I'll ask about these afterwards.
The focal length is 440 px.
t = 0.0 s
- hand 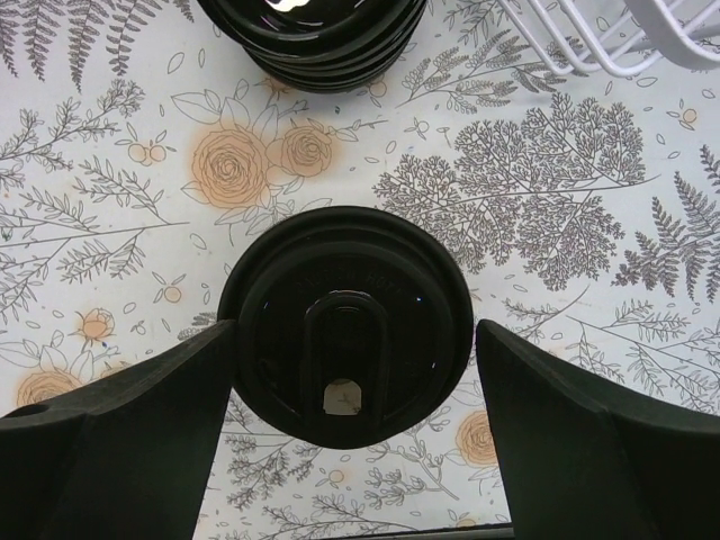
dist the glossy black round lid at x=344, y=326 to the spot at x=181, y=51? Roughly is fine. 173 mm
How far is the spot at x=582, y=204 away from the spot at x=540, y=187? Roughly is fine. 27 mm
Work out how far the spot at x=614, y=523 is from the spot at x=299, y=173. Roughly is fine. 204 mm
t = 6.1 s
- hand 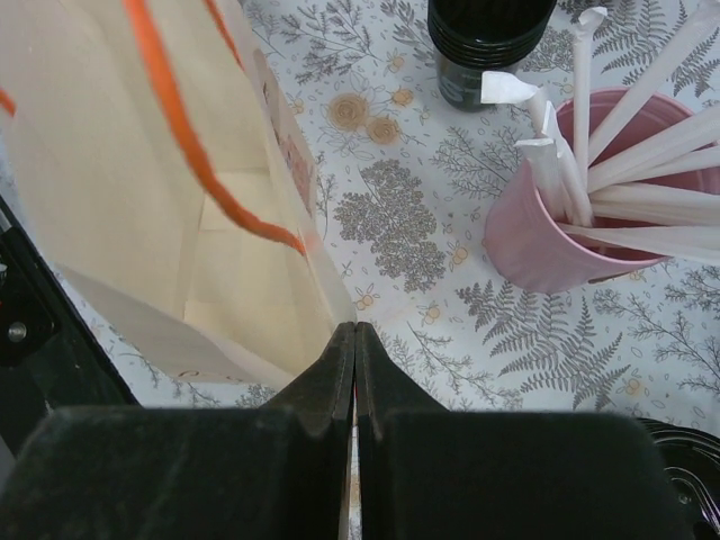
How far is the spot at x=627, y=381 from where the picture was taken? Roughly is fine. 373 mm
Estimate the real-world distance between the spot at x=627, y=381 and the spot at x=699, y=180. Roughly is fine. 192 mm
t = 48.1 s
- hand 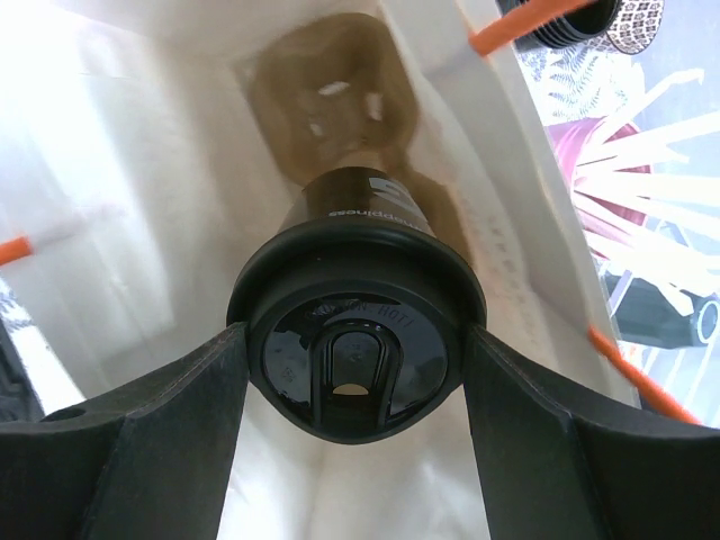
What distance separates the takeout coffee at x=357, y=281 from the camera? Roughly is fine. 126 mm
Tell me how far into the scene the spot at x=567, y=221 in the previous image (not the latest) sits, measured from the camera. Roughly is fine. 296 mm
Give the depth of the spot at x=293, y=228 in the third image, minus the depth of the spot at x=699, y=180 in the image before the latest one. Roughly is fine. -115 mm
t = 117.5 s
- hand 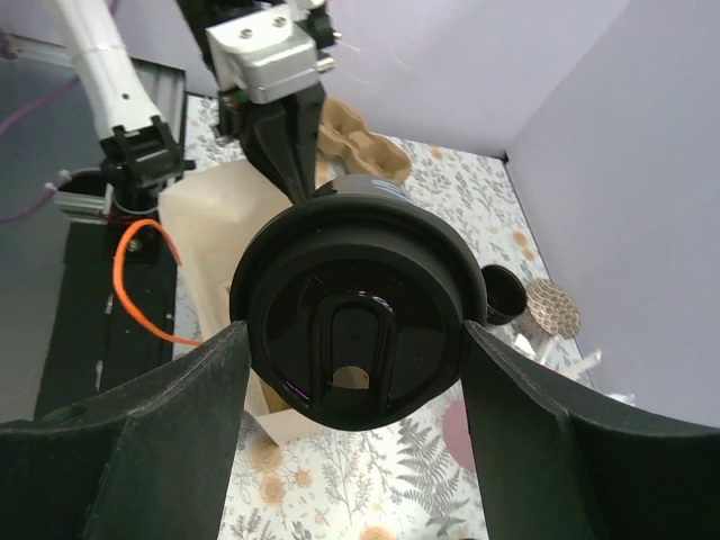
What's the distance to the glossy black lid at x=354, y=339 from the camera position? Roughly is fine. 149 mm
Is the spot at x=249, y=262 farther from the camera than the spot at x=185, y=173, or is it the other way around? the spot at x=185, y=173
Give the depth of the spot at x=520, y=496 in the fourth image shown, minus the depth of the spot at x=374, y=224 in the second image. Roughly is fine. -328 mm
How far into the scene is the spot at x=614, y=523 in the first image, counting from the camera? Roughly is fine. 71 mm
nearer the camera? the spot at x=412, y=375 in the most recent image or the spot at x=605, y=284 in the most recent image the spot at x=412, y=375 in the most recent image
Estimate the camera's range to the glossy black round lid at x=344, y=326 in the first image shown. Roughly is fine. 141 mm
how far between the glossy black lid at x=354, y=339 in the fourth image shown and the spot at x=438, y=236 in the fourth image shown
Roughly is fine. 44 mm
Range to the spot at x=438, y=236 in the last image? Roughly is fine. 139 mm
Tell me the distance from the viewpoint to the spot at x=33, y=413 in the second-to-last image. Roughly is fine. 302 mm
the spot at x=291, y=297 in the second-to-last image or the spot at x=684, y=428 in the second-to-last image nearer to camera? the spot at x=684, y=428 in the second-to-last image
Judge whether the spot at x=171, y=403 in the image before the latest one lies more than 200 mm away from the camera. no
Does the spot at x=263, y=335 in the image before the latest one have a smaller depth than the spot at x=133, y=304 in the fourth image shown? yes
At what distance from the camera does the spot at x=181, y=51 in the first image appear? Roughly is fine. 220 mm
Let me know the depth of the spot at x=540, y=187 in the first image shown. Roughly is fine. 244 mm
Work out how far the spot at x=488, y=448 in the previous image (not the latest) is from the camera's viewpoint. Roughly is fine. 114 mm
